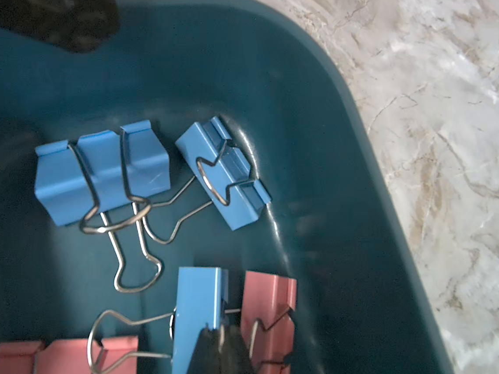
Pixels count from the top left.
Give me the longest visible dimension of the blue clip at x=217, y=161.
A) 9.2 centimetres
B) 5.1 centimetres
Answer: B)
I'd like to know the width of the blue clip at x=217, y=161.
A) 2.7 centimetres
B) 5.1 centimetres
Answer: A)
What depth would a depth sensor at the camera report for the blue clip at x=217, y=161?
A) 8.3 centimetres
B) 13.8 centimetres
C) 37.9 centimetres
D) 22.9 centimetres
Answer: B)
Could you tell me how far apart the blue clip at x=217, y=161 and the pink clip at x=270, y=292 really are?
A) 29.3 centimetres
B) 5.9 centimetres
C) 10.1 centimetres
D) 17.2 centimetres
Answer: B)
